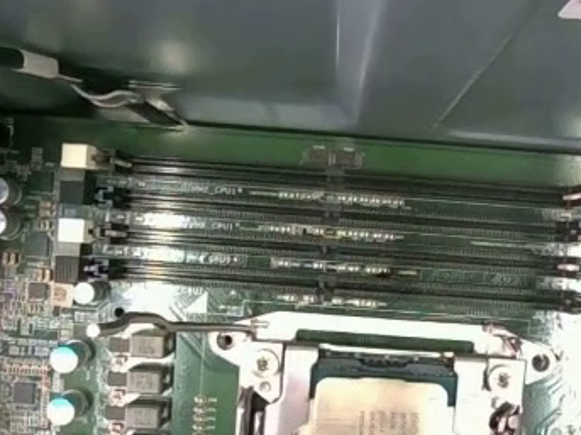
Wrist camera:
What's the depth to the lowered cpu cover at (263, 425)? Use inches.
7.6 in
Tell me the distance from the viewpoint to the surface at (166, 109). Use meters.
0.201 m
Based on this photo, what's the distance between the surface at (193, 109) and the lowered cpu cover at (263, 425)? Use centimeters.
9.4 cm
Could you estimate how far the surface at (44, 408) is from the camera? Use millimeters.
203 mm
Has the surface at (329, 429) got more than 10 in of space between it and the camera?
no
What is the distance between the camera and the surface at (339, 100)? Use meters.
0.171 m
